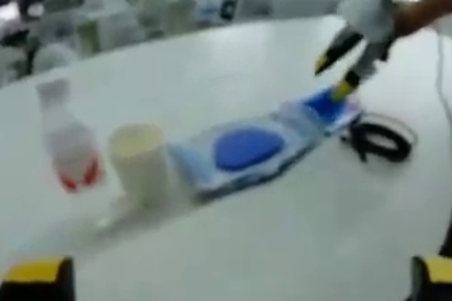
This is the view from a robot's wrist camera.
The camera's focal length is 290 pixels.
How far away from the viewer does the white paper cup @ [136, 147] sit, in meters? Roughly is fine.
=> Looks like 0.30 meters.
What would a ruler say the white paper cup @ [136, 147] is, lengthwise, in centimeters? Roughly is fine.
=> About 9 centimeters.
